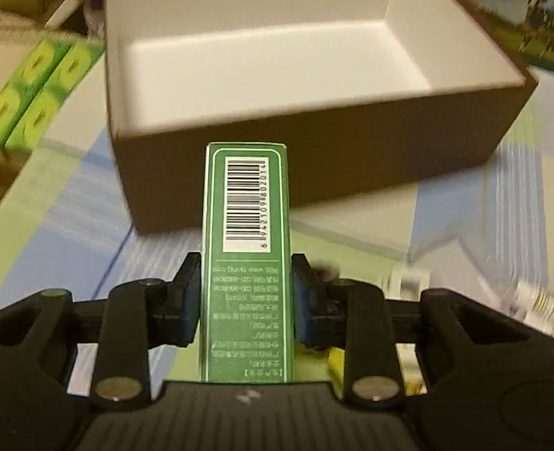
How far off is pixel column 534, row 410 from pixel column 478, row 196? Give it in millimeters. 371 mm
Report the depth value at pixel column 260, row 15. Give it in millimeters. 461 mm
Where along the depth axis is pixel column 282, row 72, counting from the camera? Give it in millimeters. 437 mm
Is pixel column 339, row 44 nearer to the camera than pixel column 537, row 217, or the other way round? pixel column 537, row 217
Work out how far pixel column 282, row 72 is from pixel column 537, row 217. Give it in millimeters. 302 mm
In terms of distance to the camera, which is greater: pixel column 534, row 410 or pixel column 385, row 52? pixel column 385, row 52
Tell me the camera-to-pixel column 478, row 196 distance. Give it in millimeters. 389 mm
